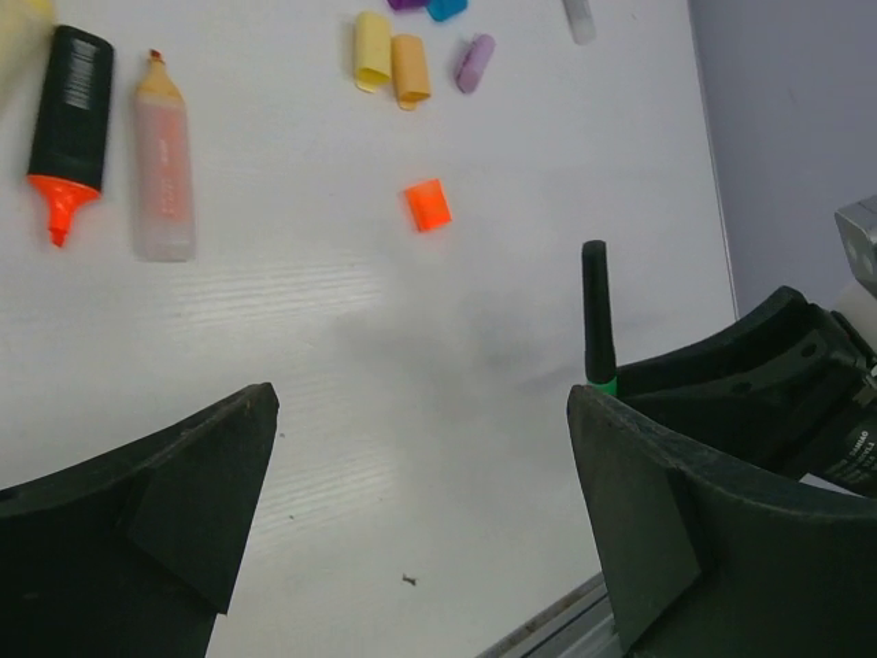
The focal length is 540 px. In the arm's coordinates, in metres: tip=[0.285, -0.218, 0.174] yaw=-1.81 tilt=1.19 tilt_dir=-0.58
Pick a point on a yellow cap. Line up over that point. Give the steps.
Yellow cap: at (409, 55)
Where the gripper would land: (231, 413)
Error right in the image ≈ 0.091 m
Error up in the image ≈ 0.232 m
Image right, in the arm's axes = (cos(yaw), sin(yaw)) = (cos(-1.81), sin(-1.81)) = (-0.237, -0.972)
Image up, in the arm's axes = (-sin(yaw), cos(yaw)) = (0.972, -0.237)
Move = error right · image right + error up · image up = 0.091 · (-0.237, -0.972) + 0.232 · (0.972, -0.237) = (0.204, -0.143) m
Target = tip + move = (0.285, -0.218) + (0.204, -0.143) = (0.489, -0.361) m
Distance to move = √(0.204² + (-0.143)²) = 0.249 m
Lined up already (within 0.02 m)? 0.249 ≥ 0.02, so no
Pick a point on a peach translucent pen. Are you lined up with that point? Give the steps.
Peach translucent pen: at (166, 222)
Where the gripper would land: (231, 413)
Error right in the image ≈ -0.041 m
Error up in the image ≈ 0.088 m
Image right, in the arm's axes = (cos(yaw), sin(yaw)) = (cos(-1.81), sin(-1.81)) = (-0.237, -0.972)
Image up, in the arm's axes = (-sin(yaw), cos(yaw)) = (0.972, -0.237)
Move = error right · image right + error up · image up = -0.041 · (-0.237, -0.972) + 0.088 · (0.972, -0.237) = (0.095, 0.019) m
Target = tip + move = (0.285, -0.218) + (0.095, 0.019) = (0.380, -0.199) m
Distance to move = √(0.095² + 0.019²) = 0.097 m
Lined up (within 0.02 m)? 0.097 ≥ 0.02, so no
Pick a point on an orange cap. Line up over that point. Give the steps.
Orange cap: at (430, 211)
Where the gripper would land: (231, 413)
Error right in the image ≈ 0.117 m
Error up in the image ≈ 0.133 m
Image right, in the arm's axes = (cos(yaw), sin(yaw)) = (cos(-1.81), sin(-1.81)) = (-0.237, -0.972)
Image up, in the arm's axes = (-sin(yaw), cos(yaw)) = (0.972, -0.237)
Move = error right · image right + error up · image up = 0.117 · (-0.237, -0.972) + 0.133 · (0.972, -0.237) = (0.102, -0.145) m
Target = tip + move = (0.285, -0.218) + (0.102, -0.145) = (0.387, -0.363) m
Distance to move = √(0.102² + (-0.145)²) = 0.177 m
Lined up already (within 0.02 m)? 0.177 ≥ 0.02, so no
